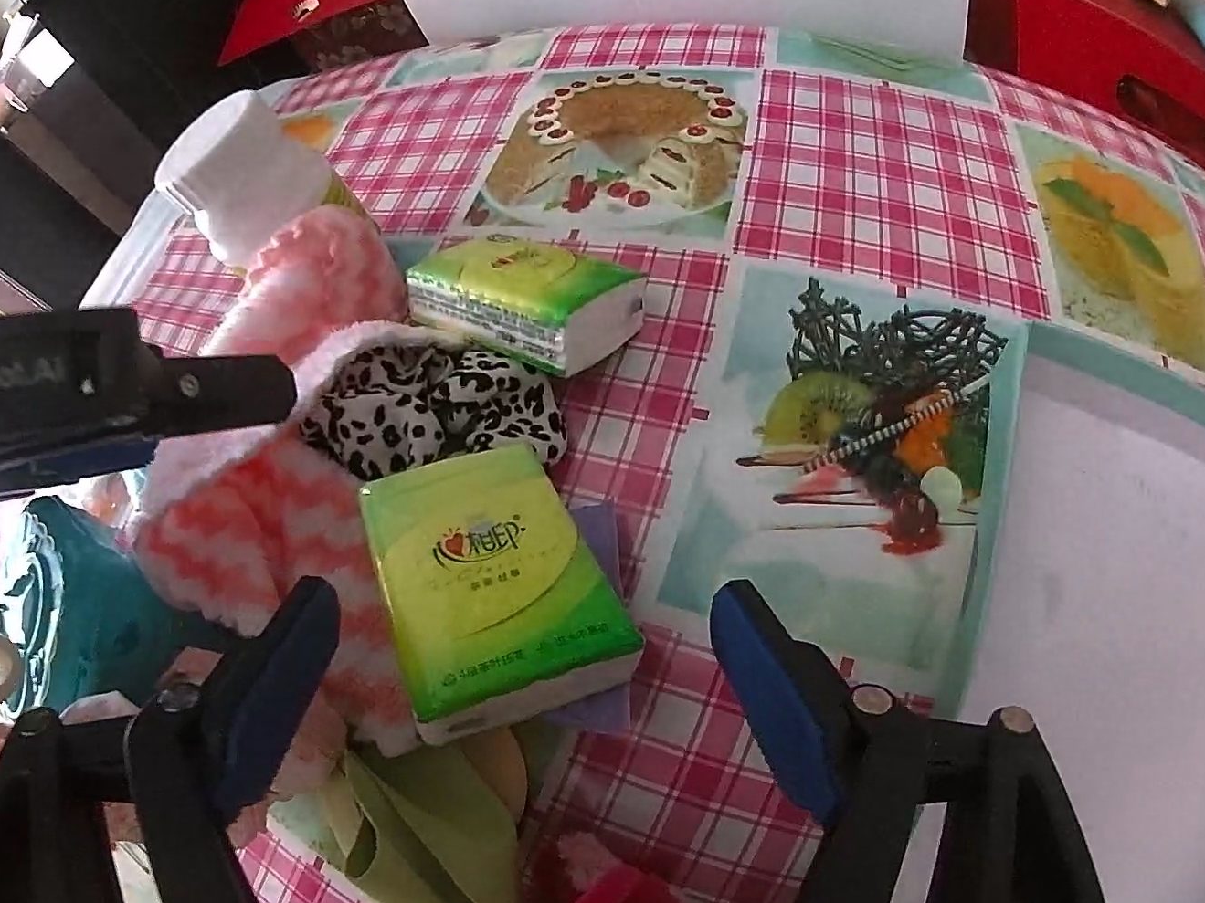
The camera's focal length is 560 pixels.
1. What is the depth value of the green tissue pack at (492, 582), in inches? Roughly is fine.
Seen from the camera, the green tissue pack at (492, 582) lies at a depth of 4 inches.
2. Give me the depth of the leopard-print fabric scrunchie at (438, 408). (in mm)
In this image, the depth of the leopard-print fabric scrunchie at (438, 408) is roughly 157 millimetres.
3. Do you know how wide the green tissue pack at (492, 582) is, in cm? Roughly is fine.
The green tissue pack at (492, 582) is approximately 4 centimetres in width.
